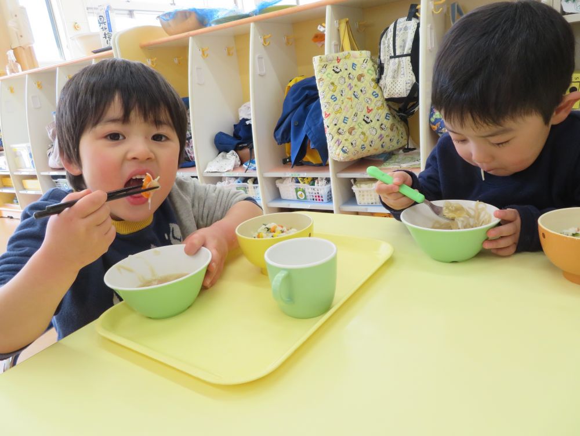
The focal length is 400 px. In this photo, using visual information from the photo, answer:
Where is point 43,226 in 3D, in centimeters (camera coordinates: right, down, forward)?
(-45, 2, 72)

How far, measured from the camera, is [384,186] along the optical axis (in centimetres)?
80

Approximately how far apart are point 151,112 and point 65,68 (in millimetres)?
3097

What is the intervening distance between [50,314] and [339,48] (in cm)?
196

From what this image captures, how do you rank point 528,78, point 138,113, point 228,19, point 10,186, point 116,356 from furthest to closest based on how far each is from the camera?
1. point 10,186
2. point 228,19
3. point 138,113
4. point 528,78
5. point 116,356

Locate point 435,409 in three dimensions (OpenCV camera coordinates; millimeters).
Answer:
(139, 183, 380)

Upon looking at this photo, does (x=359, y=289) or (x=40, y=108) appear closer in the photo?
(x=359, y=289)

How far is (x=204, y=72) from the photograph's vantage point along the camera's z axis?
267cm

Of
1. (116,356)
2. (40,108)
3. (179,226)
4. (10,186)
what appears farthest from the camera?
(10,186)

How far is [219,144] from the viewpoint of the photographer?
110 inches

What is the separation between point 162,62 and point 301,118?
1.36 m

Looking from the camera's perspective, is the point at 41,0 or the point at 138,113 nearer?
the point at 138,113

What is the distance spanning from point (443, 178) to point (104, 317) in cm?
80

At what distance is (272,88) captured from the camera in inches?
97.7

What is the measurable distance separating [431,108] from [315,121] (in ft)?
2.00

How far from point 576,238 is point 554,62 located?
0.34 m

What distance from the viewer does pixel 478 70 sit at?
682 mm

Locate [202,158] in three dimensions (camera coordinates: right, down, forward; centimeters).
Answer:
(-60, -41, 273)

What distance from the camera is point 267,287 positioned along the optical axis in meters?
0.68

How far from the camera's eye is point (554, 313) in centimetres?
51

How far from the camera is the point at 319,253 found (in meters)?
0.64

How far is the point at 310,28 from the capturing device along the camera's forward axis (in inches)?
101

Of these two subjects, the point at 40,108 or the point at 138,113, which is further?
the point at 40,108
